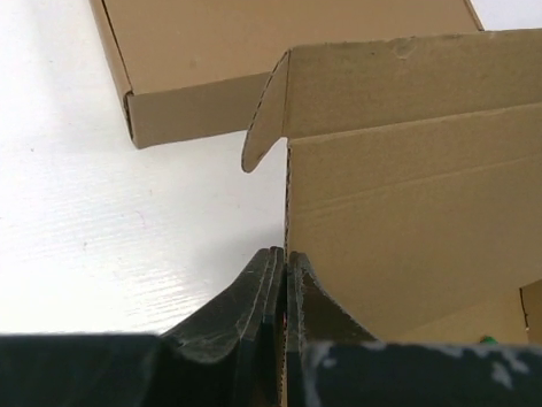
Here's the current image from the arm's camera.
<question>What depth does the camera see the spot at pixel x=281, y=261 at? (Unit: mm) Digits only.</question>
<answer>130</answer>
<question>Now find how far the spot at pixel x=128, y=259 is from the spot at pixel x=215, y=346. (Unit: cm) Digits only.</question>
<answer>22.8</answer>
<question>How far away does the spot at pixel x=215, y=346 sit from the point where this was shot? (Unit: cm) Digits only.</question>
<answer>7.1</answer>
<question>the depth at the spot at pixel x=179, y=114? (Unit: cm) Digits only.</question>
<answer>28.2</answer>
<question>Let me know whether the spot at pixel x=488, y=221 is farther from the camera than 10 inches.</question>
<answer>No</answer>
